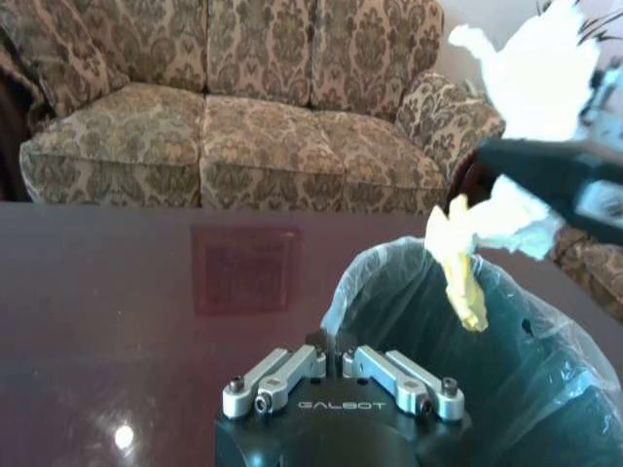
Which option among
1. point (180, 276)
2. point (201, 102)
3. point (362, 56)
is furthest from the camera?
point (362, 56)

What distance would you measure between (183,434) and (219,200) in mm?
816

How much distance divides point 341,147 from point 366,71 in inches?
20.18

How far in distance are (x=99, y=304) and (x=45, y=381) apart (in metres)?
0.130

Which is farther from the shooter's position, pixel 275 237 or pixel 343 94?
pixel 343 94

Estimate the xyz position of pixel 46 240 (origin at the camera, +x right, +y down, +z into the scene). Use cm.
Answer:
(-54.9, 1.0, 63.9)

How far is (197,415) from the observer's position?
0.463m

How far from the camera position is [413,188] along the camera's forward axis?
1.392 meters

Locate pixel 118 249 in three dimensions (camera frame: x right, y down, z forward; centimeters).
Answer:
(-41.7, 2.4, 66.5)

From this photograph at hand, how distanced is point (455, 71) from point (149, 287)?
91.93 inches

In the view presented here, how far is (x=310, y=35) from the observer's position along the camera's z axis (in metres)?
1.668

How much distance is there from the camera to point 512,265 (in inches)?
36.67

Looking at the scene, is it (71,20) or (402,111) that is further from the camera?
(402,111)

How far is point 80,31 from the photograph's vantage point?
3.975ft

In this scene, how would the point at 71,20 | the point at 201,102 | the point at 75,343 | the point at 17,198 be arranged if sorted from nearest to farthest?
the point at 75,343 → the point at 17,198 → the point at 71,20 → the point at 201,102

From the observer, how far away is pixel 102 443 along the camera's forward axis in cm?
41.5

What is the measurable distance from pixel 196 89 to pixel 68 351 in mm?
1284

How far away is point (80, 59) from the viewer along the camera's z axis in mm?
1162

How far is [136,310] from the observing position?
57.0 centimetres

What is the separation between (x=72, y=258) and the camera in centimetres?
62.2

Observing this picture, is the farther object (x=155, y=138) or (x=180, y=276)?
(x=155, y=138)

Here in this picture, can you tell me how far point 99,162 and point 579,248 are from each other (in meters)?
1.786

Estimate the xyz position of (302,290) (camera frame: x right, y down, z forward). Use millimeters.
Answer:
(-30, 91, 697)
